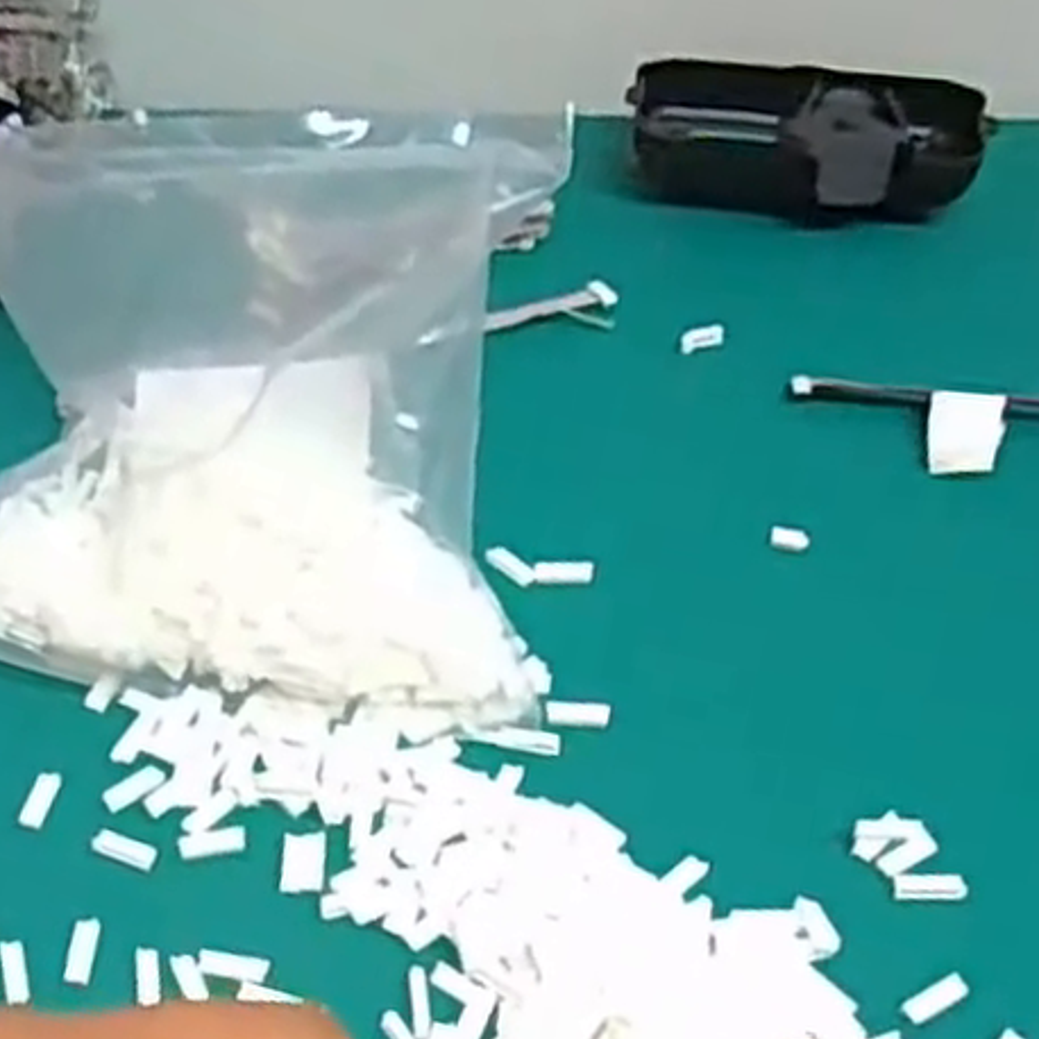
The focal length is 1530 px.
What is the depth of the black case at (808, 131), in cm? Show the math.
Endpoints: (630, 126), (983, 161)
Physical size ~ 11.4 cm
Size in the image = sqrt((983 - 630)**2 + (161 - 126)**2) = 355 px
Depth = focal length * physical size / size in the image = 1530 * 11.4 / 355 = 49.1 cm
